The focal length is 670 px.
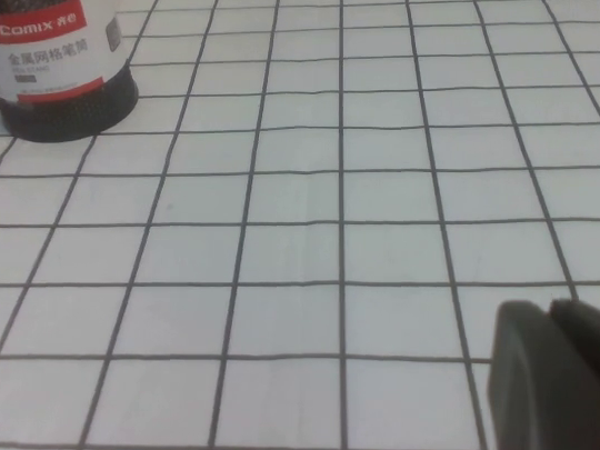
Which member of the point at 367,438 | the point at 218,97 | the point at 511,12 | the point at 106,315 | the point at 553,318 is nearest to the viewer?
the point at 553,318

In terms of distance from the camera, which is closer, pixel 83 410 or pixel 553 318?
pixel 553 318

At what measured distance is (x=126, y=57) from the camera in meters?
0.396

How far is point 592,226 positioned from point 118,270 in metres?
0.220

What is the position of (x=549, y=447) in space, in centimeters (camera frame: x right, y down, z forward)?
(2.4, 2.2, 6.7)

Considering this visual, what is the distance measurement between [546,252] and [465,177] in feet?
0.199

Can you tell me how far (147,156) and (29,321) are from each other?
120 millimetres

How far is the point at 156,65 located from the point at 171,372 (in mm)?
249

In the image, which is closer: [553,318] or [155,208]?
[553,318]

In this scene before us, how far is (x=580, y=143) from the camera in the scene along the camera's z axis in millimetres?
361

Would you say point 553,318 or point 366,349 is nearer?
point 553,318

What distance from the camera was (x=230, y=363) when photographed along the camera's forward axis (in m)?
0.269

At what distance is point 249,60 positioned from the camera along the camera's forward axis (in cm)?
44.5

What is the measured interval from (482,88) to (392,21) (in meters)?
0.102

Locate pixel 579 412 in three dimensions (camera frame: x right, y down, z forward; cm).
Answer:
(3.1, 2.1, 7.5)

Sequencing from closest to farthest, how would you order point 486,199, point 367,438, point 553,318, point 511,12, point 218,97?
point 553,318 < point 367,438 < point 486,199 < point 218,97 < point 511,12

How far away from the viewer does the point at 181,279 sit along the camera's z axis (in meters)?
0.304

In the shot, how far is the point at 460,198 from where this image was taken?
33.4 cm

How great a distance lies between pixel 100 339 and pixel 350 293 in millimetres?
108

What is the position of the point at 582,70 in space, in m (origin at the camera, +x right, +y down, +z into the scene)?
(0.171, -0.094, 0.413)

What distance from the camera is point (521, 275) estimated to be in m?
0.296

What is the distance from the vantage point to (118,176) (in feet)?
1.188

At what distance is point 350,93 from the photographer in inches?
16.08
